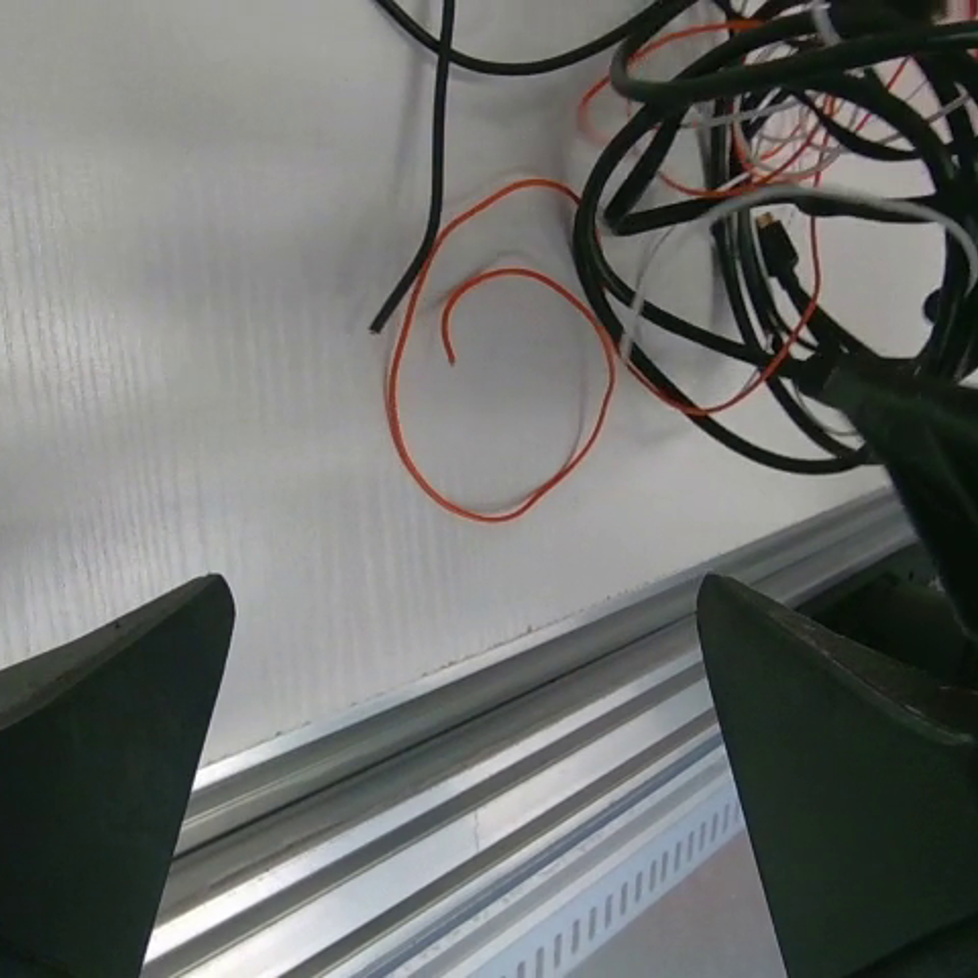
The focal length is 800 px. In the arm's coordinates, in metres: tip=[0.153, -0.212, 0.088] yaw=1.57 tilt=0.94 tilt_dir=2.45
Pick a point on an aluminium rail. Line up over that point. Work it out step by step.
Aluminium rail: at (485, 756)
Where the gripper would land: (257, 516)
Error right in the image: about 0.084 m
Error up in the image: about -0.104 m
Image right, in the arm's axes = (cos(yaw), sin(yaw)) = (cos(1.57), sin(1.57)) = (0.001, 1.000)
Image up, in the arm's axes = (-sin(yaw), cos(yaw)) = (-1.000, 0.001)
Move = error right * image right + error up * image up = 0.084 * (0.001, 1.000) + (-0.104) * (-1.000, 0.001) = (0.104, 0.084) m
Goal = tip + move = (0.153, -0.212) + (0.104, 0.084) = (0.257, -0.128) m
Length of the move = sqrt(0.104^2 + 0.084^2) = 0.134 m
Lined up to begin with (within 0.02 m)? 0.134 >= 0.02, so no
